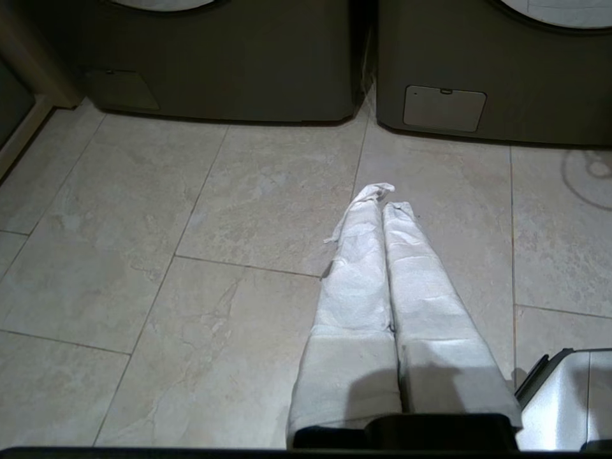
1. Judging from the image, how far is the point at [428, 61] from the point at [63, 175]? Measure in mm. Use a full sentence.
The actual distance between the point at [428, 61] and the point at [63, 175] is close to 891 mm.
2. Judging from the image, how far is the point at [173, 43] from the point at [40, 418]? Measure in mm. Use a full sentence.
The actual distance between the point at [173, 43] and the point at [40, 418] is close to 757 mm.
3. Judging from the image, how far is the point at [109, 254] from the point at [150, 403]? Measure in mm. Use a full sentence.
The actual distance between the point at [109, 254] and the point at [150, 403] is close to 340 mm.
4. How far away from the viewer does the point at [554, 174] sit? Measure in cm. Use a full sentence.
From the viewpoint of this photo, the point at [554, 174] is 86.3 cm away.
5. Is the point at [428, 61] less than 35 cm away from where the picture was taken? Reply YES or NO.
NO
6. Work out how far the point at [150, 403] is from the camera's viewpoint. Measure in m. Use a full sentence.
The point at [150, 403] sits 0.745 m from the camera.
